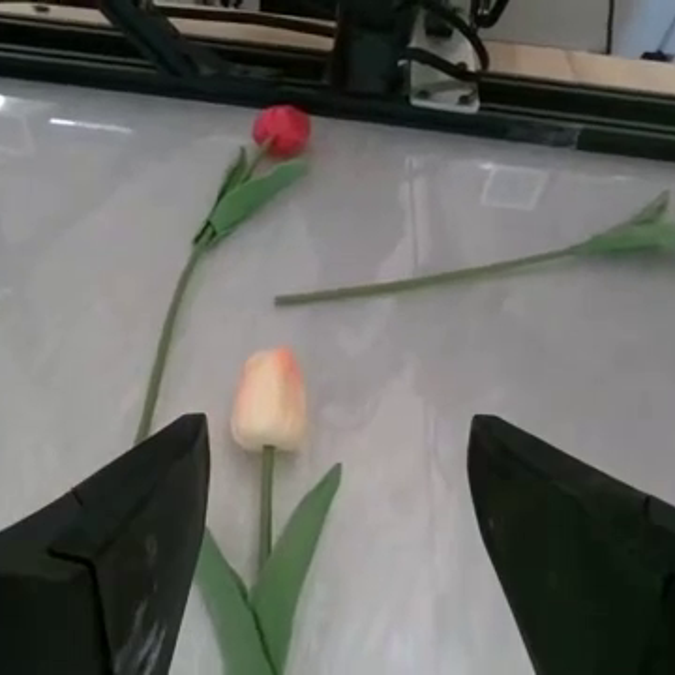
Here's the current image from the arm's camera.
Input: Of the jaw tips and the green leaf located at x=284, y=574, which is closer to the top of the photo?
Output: The jaw tips.
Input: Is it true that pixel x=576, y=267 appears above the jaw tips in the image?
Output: Yep.
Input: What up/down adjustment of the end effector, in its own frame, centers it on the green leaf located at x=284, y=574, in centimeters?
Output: 10.4 centimeters down.
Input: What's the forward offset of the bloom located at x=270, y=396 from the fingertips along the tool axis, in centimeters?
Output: 13.5 centimeters.
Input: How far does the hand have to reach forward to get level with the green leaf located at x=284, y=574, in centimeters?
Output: 8.3 centimeters.
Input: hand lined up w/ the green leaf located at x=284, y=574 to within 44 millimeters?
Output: Nope.
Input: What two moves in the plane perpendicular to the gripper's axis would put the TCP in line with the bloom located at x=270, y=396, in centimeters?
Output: 1.8 centimeters to the left and 5.7 centimeters down.
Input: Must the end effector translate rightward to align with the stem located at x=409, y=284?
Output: Yep.
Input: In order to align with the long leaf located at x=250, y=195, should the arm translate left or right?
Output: Left.
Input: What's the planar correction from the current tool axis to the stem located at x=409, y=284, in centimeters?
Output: 5.8 centimeters to the right and 3.6 centimeters down.
